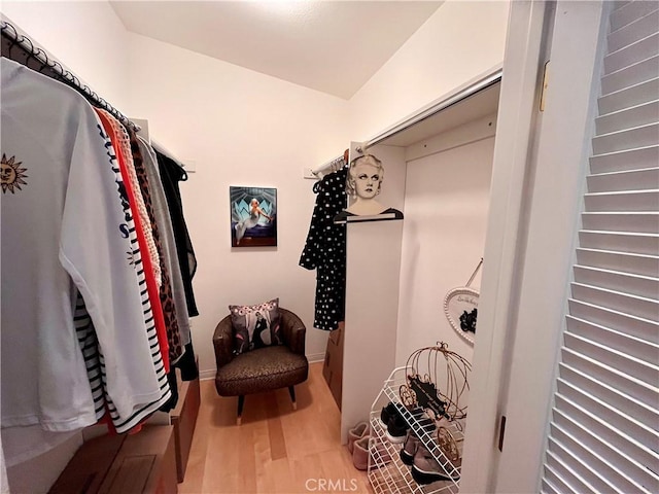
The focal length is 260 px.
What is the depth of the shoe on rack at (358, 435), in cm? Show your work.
Endpoints: (368, 423), (347, 446)
True size ≈ 19.6 cm
Size in pixels = √((368 − 347)² + (446 − 423)²) = 31 px
Depth = focal length × true size / size in pixels = 260 × 19.6 / 31 = 164.4 cm
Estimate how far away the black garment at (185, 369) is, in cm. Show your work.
Endpoints: (191, 340), (160, 411)
True size ≈ 30.5 cm
Size in pixels = √((191 − 160)² + (411 − 340)²) = 77 px
Depth = focal length × true size / size in pixels = 260 × 30.5 / 77 = 103.0 cm
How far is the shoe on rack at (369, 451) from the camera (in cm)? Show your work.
Endpoints: (351, 457), (390, 457)
True size ≈ 22.8 cm
Size in pixels = 390 − 351 = 39 px
Depth = focal length × true size / size in pixels = 260 × 22.8 / 39 = 152.0 cm
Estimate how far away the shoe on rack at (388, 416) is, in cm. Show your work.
Endpoints: (393, 404), (381, 422)
True size ≈ 11.4 cm
Size in pixels = √((393 − 381)² + (422 − 404)²) = 22 px
Depth = focal length × true size / size in pixels = 260 × 11.4 / 22 = 134.7 cm
